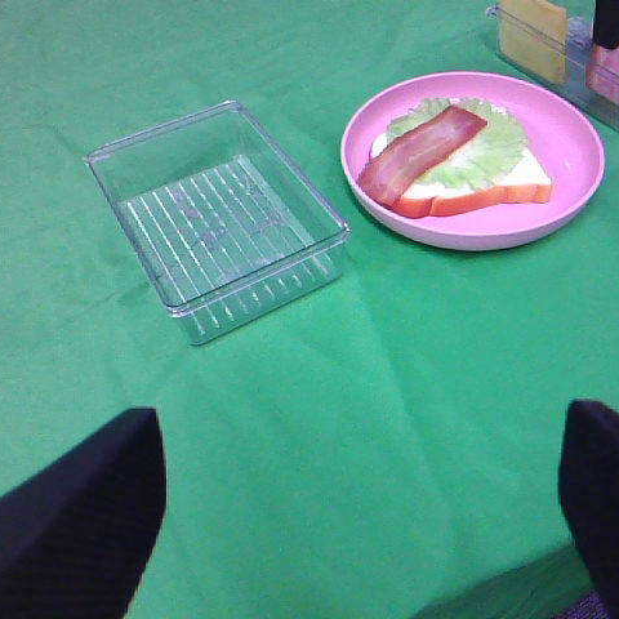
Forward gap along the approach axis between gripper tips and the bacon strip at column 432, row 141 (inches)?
16.8

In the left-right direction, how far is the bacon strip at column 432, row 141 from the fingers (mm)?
right 66

